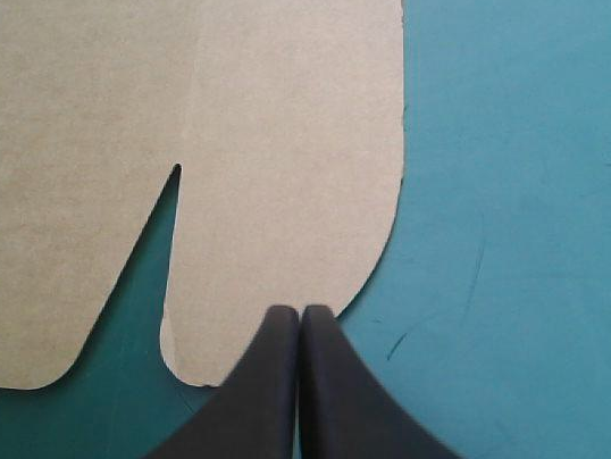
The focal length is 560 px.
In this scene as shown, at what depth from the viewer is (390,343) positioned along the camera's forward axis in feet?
0.707

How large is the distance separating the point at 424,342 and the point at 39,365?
0.492 feet

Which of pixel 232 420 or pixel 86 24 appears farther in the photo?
pixel 86 24

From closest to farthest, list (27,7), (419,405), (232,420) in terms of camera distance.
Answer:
(232,420)
(419,405)
(27,7)

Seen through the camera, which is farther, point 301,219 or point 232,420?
point 301,219

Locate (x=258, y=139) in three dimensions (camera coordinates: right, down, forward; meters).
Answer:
(-0.021, -0.040, 0.249)

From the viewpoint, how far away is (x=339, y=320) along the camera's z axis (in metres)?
0.221

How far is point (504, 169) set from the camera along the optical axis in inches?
9.24

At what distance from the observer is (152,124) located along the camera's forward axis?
256mm

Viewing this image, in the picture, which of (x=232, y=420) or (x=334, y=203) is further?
(x=334, y=203)

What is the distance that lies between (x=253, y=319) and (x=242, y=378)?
135 mm

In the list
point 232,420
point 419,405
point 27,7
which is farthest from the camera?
point 27,7

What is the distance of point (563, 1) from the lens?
260 millimetres

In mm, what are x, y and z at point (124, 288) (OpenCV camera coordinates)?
(-75, 24, 233)

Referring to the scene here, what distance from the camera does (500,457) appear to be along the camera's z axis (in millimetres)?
200

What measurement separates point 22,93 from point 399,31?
0.184 metres

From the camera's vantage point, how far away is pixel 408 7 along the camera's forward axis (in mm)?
267

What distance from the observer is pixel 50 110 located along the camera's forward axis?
0.263 m

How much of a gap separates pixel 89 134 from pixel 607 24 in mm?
241

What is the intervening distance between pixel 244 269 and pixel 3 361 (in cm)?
10.2

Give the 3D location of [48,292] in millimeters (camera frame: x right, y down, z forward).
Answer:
(-107, 26, 234)

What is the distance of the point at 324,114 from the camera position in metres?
0.250

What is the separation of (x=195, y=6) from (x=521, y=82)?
161 mm
